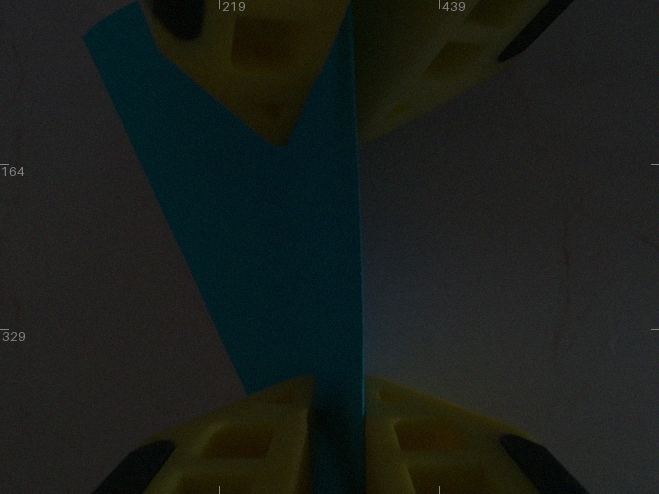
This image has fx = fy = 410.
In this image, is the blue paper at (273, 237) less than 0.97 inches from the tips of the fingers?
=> no
